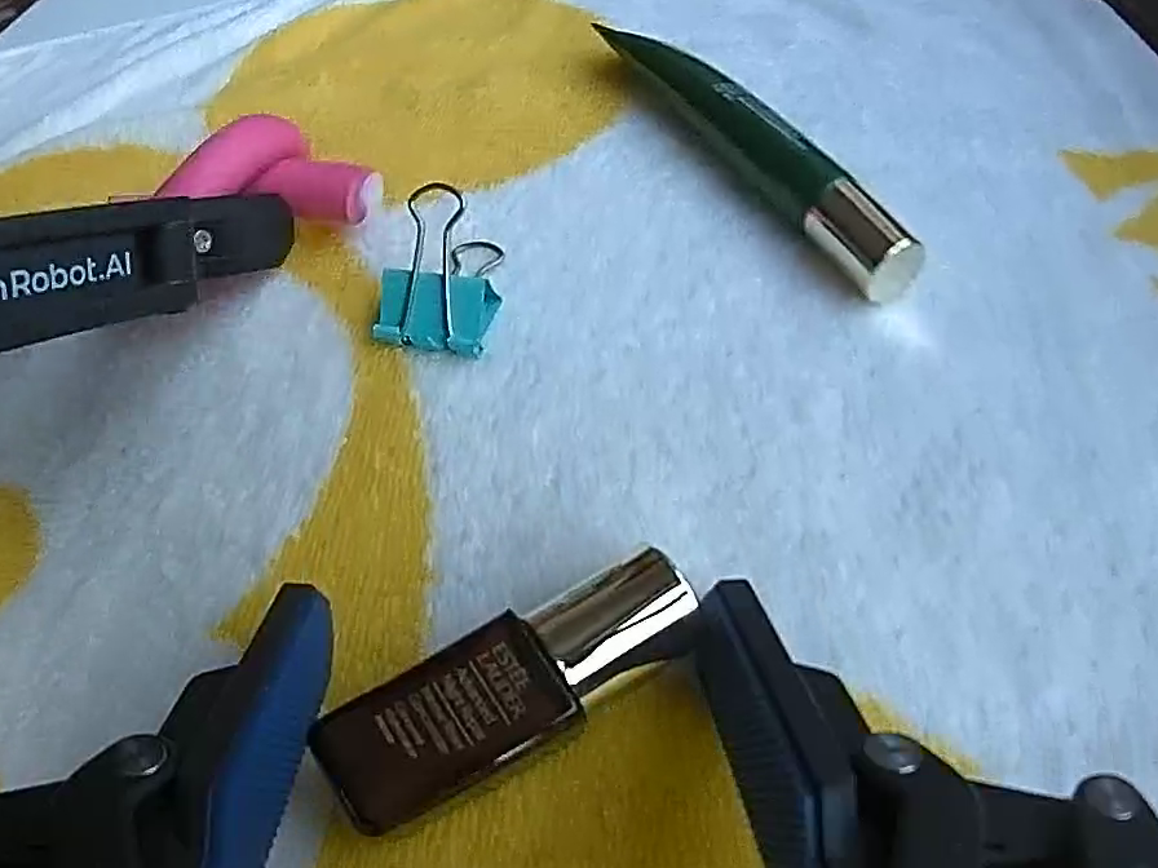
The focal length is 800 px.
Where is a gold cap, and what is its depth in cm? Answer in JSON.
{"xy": [609, 624], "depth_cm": 11.2}
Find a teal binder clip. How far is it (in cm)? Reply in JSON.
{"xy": [445, 310], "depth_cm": 16.7}
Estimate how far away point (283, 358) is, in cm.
17.7
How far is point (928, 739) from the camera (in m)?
0.104
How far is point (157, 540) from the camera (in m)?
0.151
